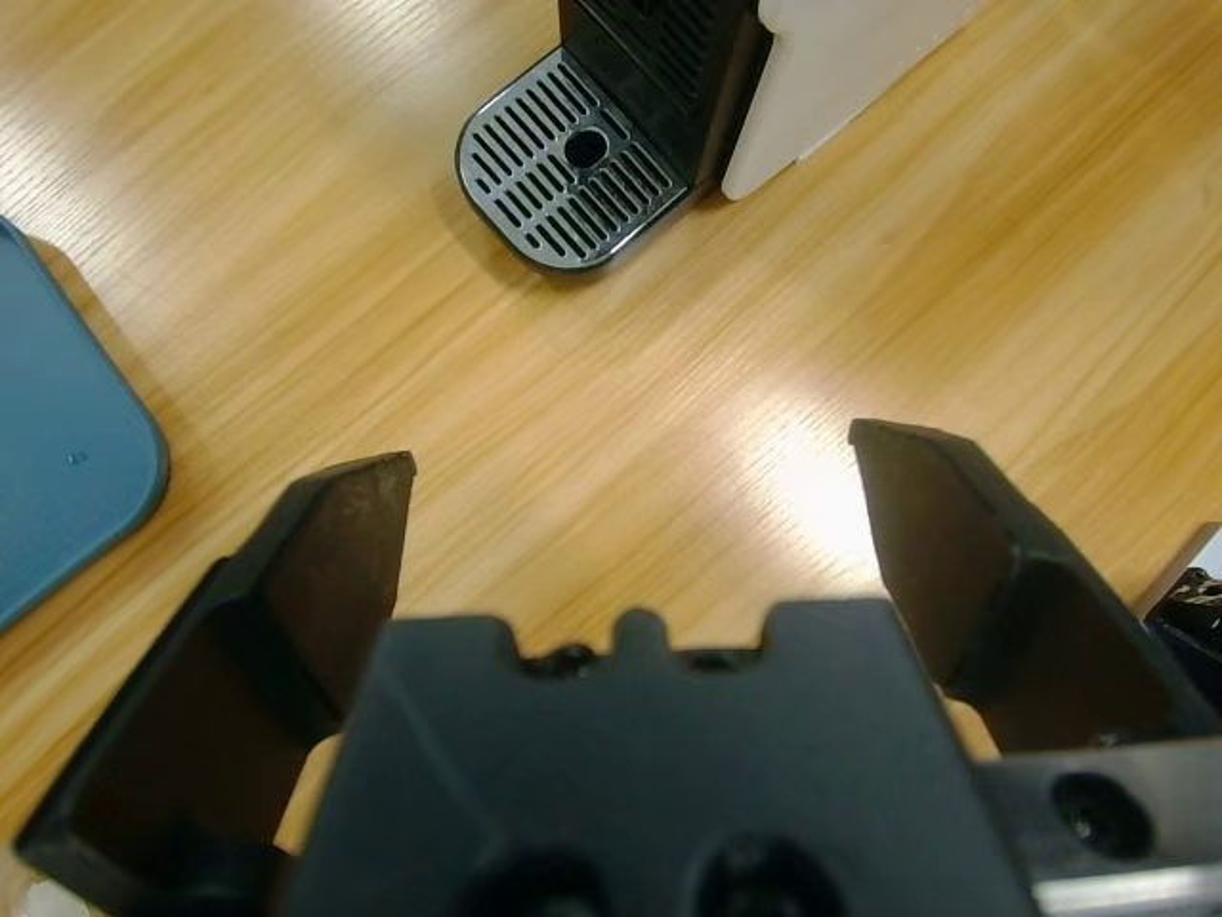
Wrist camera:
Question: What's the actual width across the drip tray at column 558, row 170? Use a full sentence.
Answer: The true width of the drip tray at column 558, row 170 is 8.5 centimetres.

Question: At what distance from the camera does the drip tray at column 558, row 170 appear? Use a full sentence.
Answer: From where the picture was taken, the drip tray at column 558, row 170 is about 24.1 centimetres away.

